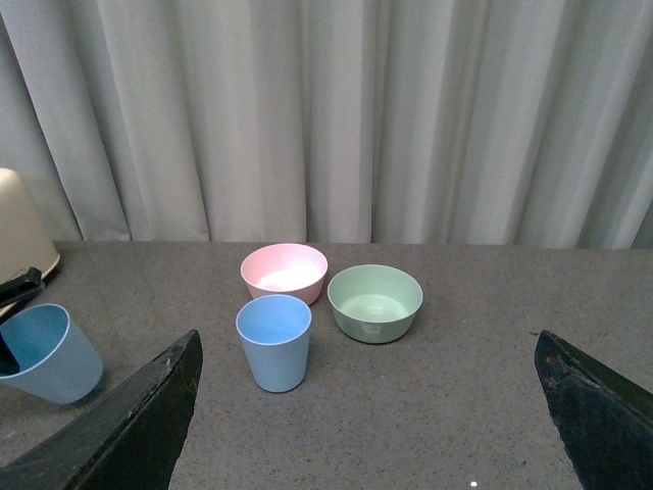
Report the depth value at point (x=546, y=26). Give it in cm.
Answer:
About 53.3 cm.
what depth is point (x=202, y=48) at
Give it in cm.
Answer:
Roughly 56.4 cm.
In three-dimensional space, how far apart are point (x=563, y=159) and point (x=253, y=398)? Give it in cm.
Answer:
Looks like 59.9 cm.
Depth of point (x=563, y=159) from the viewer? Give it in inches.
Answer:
Roughly 25.8 in.
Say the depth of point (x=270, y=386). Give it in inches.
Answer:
The camera is 16.5 in from point (x=270, y=386).
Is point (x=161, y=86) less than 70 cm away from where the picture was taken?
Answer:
Yes.
